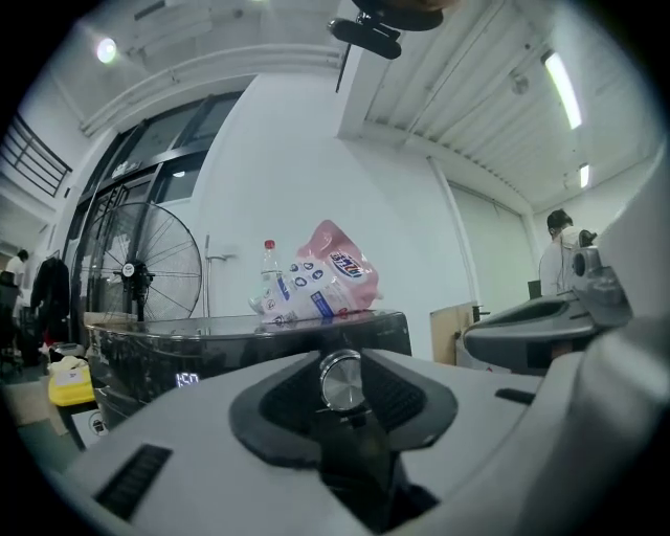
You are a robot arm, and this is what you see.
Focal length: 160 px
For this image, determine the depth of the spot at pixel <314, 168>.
108.5 cm

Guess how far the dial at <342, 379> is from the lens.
14.0 cm

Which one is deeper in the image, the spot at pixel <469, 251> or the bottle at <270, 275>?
The spot at pixel <469, 251>

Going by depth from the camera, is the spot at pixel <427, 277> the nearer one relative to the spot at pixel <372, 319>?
No

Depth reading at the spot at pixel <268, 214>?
93.3 cm

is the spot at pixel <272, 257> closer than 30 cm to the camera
No

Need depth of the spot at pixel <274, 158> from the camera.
103.0 cm

